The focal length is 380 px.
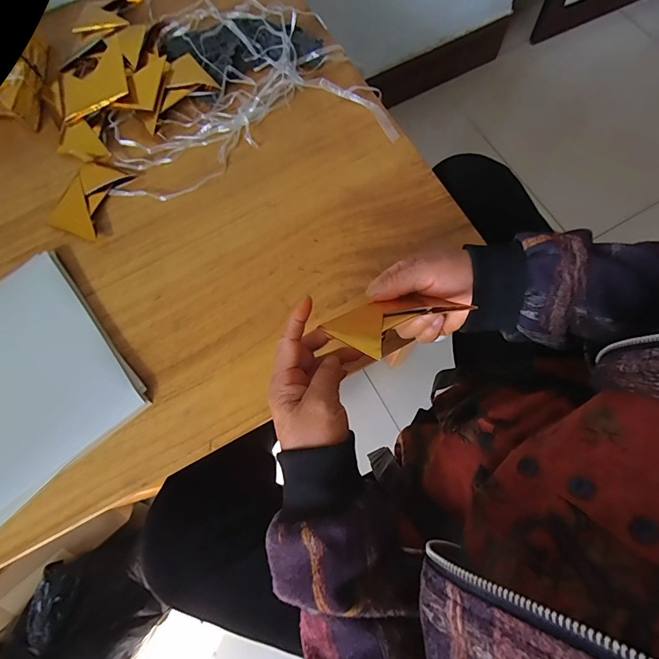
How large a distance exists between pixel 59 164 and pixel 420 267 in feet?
1.501

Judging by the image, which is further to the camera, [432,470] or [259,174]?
[259,174]

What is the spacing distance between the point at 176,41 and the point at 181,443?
0.500m

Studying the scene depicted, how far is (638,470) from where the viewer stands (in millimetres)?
191

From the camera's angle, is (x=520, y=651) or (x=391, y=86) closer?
(x=520, y=651)

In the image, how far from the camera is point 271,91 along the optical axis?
1.514ft

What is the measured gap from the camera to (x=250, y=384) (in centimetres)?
38.0

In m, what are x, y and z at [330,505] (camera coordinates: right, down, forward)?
(0.000, 0.116, 0.247)

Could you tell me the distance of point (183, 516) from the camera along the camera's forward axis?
0.418 m

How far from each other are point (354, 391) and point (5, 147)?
26.66 inches

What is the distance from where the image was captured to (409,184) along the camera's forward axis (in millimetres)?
434

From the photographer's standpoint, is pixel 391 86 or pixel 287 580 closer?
pixel 287 580

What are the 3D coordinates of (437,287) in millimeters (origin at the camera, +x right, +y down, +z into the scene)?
(88, -34, 308)

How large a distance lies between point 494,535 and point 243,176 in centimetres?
42.4

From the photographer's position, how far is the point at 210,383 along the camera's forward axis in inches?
15.02

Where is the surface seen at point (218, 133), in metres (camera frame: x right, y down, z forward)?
(-0.134, -0.236, 0.453)

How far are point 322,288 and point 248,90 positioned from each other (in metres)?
0.270

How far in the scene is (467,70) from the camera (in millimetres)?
1074

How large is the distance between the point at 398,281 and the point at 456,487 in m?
0.170

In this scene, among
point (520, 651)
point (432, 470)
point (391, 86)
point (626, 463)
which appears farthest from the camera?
point (391, 86)

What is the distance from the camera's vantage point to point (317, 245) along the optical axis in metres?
0.417

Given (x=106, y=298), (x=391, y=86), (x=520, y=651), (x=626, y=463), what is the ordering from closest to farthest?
(x=520, y=651) < (x=626, y=463) < (x=106, y=298) < (x=391, y=86)

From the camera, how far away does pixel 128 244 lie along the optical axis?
428mm
